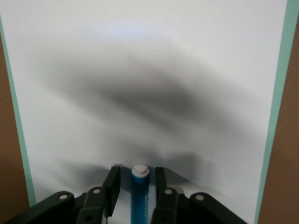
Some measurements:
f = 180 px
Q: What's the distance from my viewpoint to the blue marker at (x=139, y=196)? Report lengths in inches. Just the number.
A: 6.0
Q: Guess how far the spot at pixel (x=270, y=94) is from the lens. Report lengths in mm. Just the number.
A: 141
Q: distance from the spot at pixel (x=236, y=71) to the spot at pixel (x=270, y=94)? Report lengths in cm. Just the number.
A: 3.3
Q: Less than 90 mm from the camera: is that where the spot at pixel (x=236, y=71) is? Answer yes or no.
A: No
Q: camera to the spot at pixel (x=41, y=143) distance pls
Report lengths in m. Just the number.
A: 0.163
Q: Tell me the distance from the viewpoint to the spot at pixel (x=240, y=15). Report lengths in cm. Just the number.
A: 12.9
